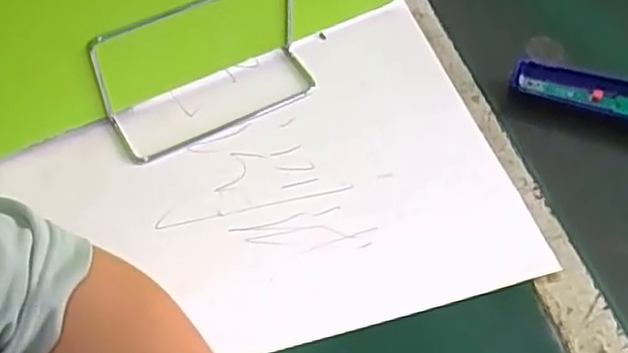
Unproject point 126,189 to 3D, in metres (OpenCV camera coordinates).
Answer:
(-0.128, 0.009, 0.470)

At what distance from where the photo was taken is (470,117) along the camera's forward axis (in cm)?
51.2

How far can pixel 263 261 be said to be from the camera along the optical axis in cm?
44.3

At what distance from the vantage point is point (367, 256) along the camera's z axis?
1.458 ft

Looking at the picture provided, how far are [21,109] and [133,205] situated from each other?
116 mm

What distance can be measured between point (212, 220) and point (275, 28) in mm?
162

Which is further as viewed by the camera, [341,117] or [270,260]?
[341,117]

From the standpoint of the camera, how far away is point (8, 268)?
12.07 inches

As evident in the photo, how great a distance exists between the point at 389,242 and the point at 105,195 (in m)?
0.191

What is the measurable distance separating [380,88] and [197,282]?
0.201 metres

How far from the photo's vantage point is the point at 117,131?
50.1 centimetres

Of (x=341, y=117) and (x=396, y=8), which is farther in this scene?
(x=396, y=8)

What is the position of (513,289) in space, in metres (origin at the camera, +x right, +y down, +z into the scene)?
(0.122, 0.070, 0.437)

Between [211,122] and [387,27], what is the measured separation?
0.158m

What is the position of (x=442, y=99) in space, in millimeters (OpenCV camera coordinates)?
(91, -53, 521)

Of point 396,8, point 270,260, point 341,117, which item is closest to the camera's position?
point 270,260

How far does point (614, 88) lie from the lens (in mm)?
527

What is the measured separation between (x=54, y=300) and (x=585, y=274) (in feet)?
1.037

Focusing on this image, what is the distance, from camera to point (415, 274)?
438 millimetres

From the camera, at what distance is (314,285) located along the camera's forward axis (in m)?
0.431

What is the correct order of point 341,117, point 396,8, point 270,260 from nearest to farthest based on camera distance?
point 270,260
point 341,117
point 396,8

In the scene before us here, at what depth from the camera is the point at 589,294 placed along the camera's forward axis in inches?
17.23
